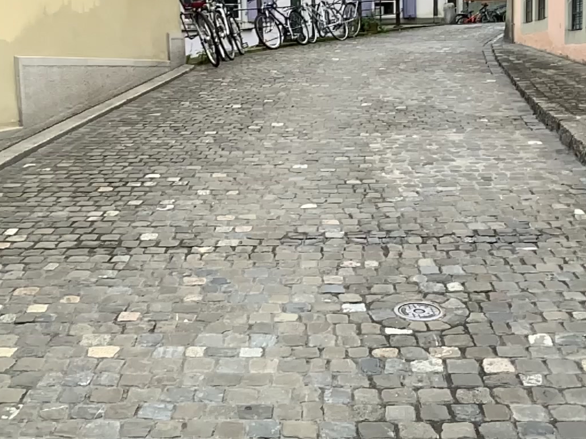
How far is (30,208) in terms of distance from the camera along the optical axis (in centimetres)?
494

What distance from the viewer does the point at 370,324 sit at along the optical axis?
3.41 meters

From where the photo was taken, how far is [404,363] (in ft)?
10.2

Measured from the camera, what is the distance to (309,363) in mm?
3112

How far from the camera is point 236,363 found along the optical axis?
3.12 m

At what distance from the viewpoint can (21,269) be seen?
13.3 ft

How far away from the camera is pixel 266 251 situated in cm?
422

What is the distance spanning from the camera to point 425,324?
3404mm

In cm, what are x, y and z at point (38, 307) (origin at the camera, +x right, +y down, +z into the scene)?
(-101, 35, 361)

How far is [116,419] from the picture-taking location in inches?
109
